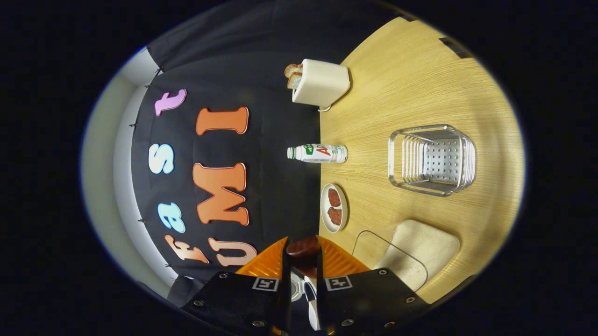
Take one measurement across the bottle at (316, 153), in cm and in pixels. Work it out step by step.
Physical size ≈ 17.2 cm
Opposite edges: (287, 153), (347, 153)
Apparent size = 347 − 287 = 60 px
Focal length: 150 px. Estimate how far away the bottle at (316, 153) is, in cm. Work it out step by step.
Distance = focal length × physical size ÷ apparent size = 150 × 17.2 ÷ 60 = 43.0 cm
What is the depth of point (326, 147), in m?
0.414
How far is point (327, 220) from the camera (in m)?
0.600
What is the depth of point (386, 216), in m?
0.277
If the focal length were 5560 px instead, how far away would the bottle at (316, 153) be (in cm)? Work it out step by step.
Distance = focal length × physical size ÷ apparent size = 5560 × 17.2 ÷ 60 = 1593.9 cm
